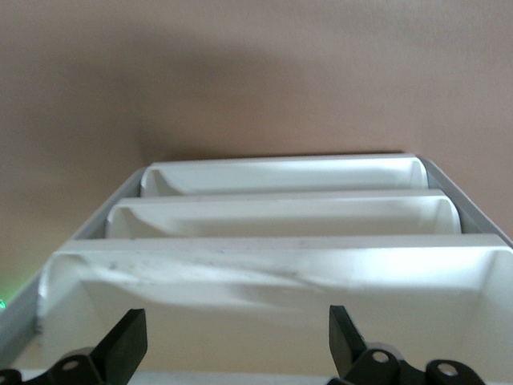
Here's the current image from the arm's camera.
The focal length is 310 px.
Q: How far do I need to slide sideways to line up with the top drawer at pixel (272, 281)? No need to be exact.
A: right: 2 centimeters
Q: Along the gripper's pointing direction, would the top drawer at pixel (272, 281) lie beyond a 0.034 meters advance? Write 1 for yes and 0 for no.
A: 0
